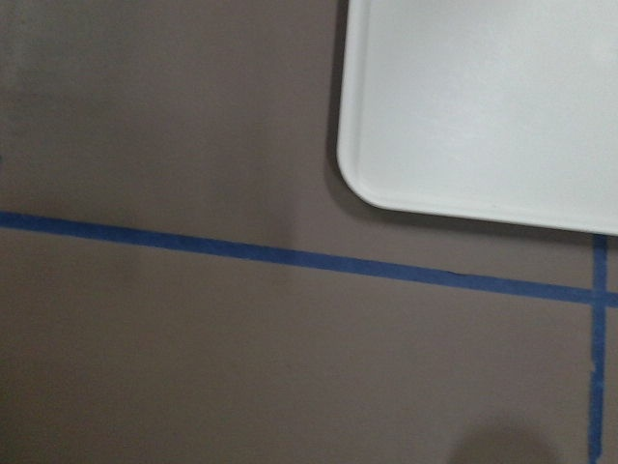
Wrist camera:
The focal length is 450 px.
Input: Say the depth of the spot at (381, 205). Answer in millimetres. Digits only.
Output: 286
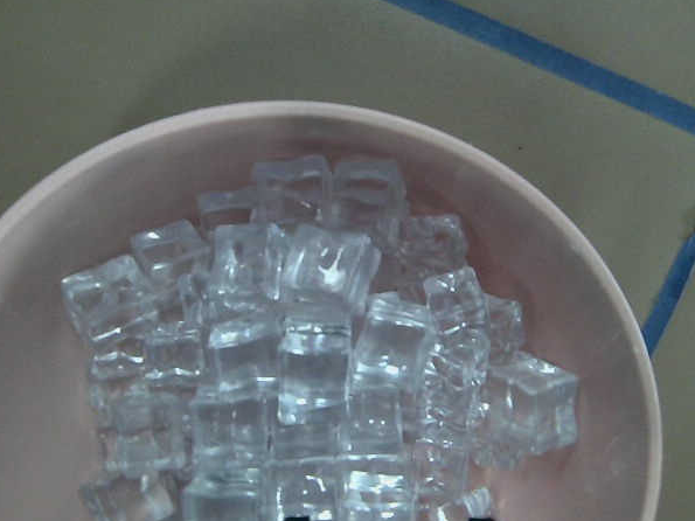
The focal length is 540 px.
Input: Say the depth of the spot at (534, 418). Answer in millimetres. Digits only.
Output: 185
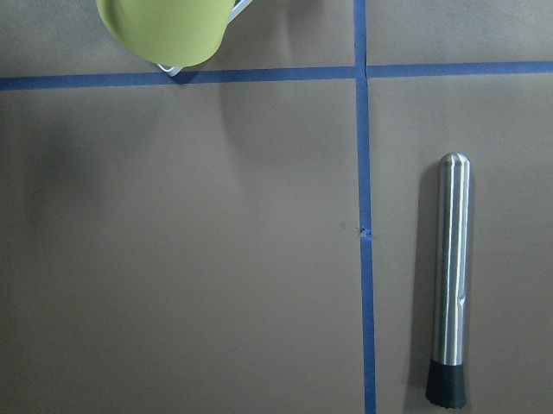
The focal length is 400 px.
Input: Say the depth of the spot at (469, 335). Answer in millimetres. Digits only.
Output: 351
